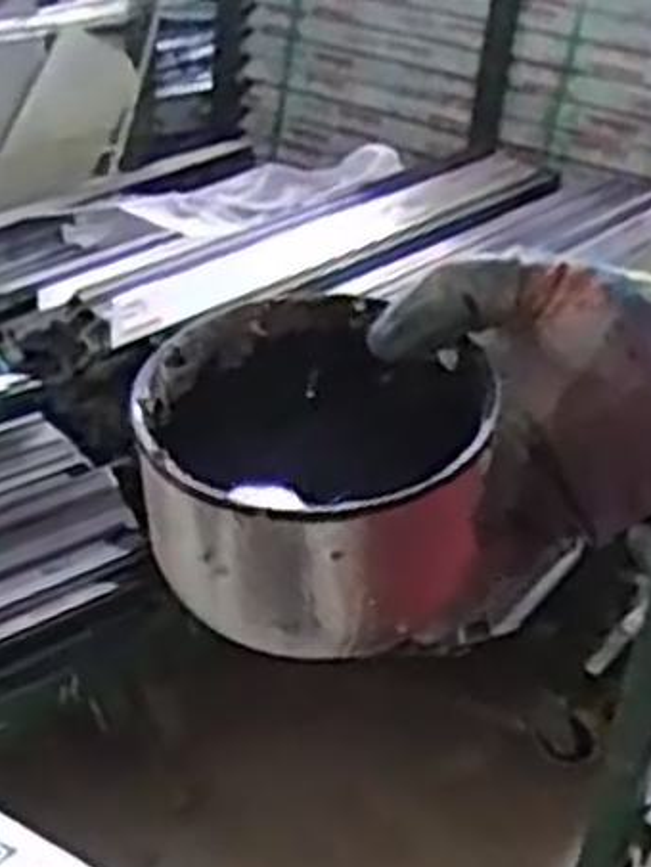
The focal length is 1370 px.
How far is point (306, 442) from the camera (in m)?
0.367
